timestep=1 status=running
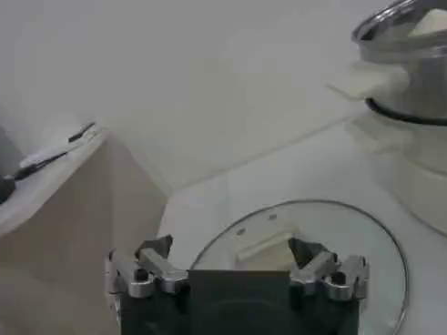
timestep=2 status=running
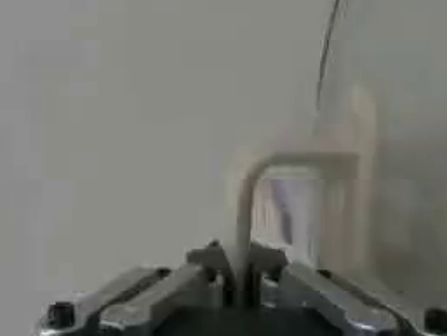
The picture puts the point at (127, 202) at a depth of 24 in.
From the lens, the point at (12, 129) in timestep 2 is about 23 in away.
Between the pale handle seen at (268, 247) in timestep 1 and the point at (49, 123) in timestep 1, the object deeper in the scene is the point at (49, 123) in timestep 1.
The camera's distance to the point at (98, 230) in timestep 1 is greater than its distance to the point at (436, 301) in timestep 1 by 19 in.
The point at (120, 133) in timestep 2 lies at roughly 23 in from the camera.
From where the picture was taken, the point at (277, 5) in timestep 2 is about 22 in away.
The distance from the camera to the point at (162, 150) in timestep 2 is 23 in.
